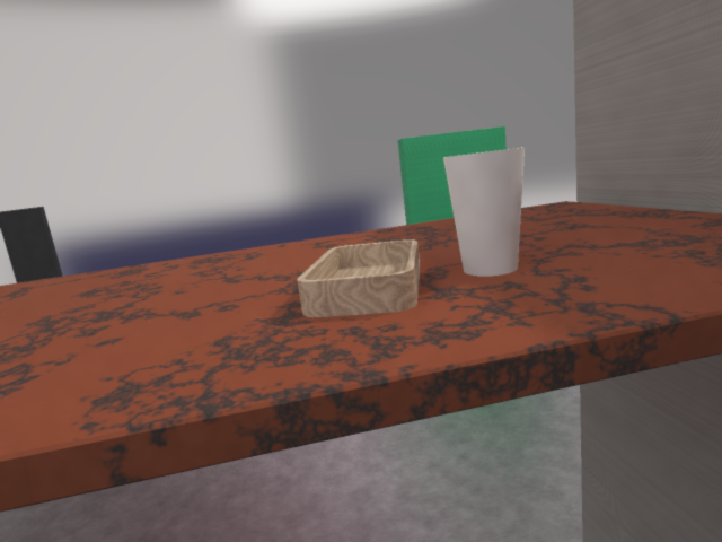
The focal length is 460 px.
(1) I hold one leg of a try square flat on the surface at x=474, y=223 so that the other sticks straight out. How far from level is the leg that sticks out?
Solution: 6 deg
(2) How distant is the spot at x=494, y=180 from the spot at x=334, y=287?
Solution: 171 mm
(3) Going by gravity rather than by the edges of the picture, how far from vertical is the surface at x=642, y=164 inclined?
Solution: 0 deg
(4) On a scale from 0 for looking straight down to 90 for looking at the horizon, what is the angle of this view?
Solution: 77 deg
